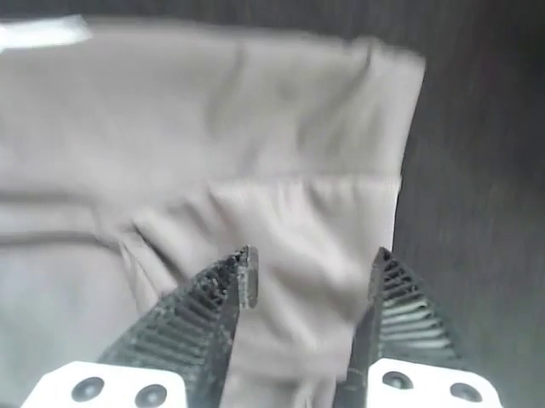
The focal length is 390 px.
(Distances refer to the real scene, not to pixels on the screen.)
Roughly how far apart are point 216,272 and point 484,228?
0.500ft

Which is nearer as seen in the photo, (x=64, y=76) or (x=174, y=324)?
(x=174, y=324)

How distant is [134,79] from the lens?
0.195 m

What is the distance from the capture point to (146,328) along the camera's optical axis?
85mm

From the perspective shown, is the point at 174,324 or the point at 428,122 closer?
the point at 174,324

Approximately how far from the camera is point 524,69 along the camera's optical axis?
7.36 inches

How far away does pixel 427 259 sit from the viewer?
0.202 metres

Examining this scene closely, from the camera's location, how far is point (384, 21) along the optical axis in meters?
0.189

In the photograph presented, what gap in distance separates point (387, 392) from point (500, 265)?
162 mm

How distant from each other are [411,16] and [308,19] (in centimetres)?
4.9

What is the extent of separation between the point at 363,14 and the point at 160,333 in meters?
0.172

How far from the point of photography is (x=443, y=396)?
69mm

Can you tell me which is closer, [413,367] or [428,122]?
[413,367]

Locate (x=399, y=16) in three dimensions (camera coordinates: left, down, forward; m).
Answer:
(-0.063, -0.087, 0.188)

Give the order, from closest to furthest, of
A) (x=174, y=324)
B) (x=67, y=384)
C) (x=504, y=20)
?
(x=67, y=384) < (x=174, y=324) < (x=504, y=20)

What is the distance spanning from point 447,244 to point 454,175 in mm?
36

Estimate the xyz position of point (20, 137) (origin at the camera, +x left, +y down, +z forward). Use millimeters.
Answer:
(125, -30, 196)

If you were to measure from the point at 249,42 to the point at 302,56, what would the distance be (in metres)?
0.027

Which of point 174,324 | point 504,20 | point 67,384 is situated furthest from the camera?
point 504,20

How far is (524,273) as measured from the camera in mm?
199

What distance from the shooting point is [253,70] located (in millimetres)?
190

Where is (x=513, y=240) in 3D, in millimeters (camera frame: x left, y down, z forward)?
(-124, 22, 197)

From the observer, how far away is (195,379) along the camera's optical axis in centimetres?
7.5
